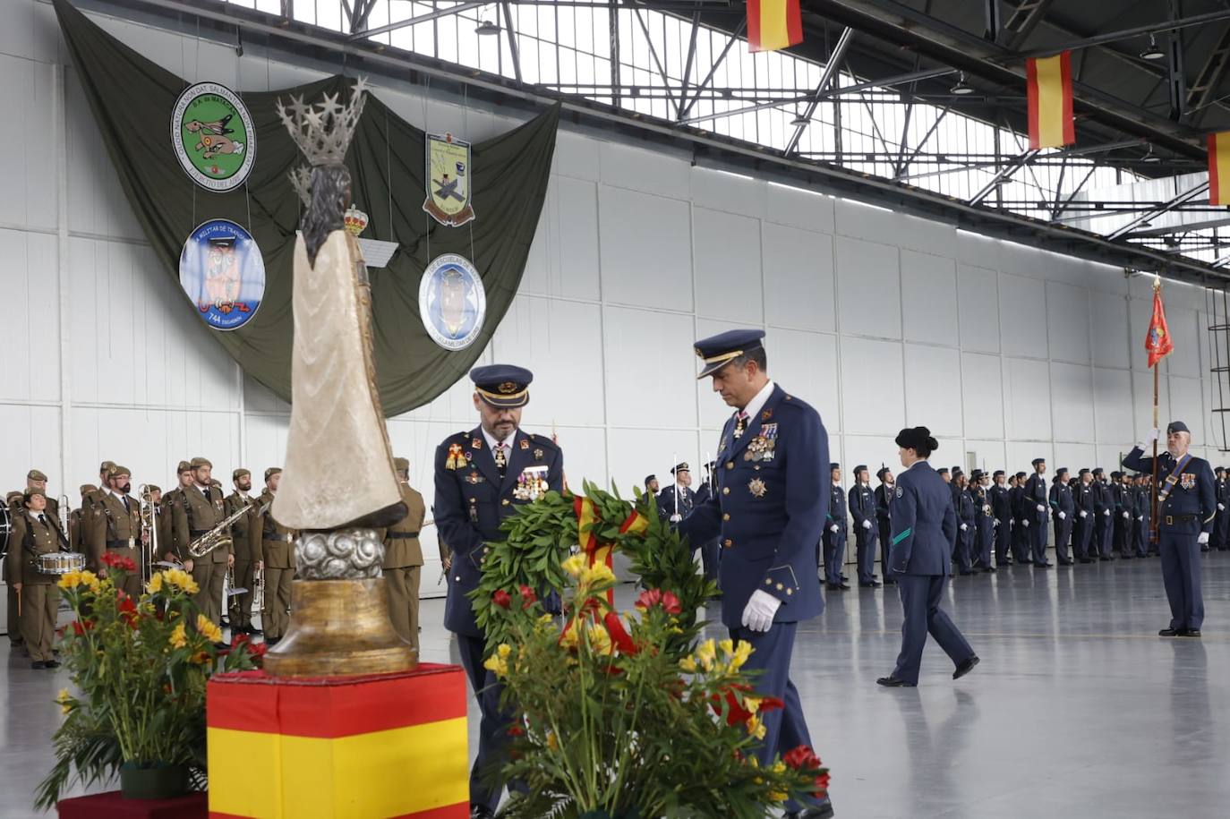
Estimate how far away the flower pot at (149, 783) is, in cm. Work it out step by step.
Endpoints: (119, 780), (188, 780)
Physical size ≈ 21.3 cm
Size in the image = 188 − 119 = 69 px
Focal length ≈ 1350 px
Distance from the camera = focal length × physical size / size in the image = 1350 × 21.3 / 69 = 416.7 cm
